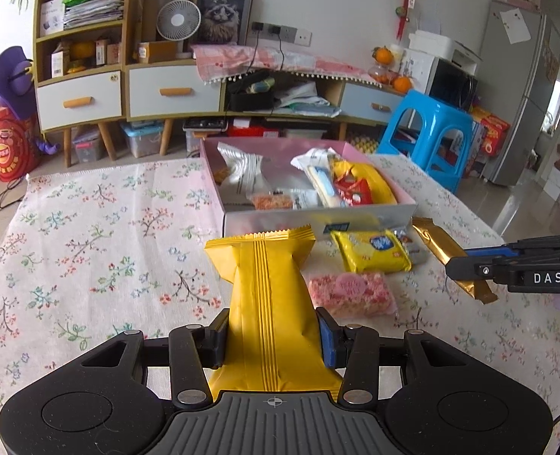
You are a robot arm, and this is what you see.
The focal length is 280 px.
Looking at the spot at pixel <48, 190> and the spot at pixel <274, 130>, the camera sits closer to the spot at pixel <48, 190>.
The distance between the camera and the spot at pixel <115, 218> comes out to 29.9 cm.
The spot at pixel <148, 234> lies at roughly 28.5 cm from the camera.
The spot at pixel <165, 142> is at a depth of 108.8 cm.
In this image, the depth of the spot at pixel <92, 231> is roughly 27.5 cm.
Measured from the camera, the spot at pixel <154, 78> is 87.2 cm away.
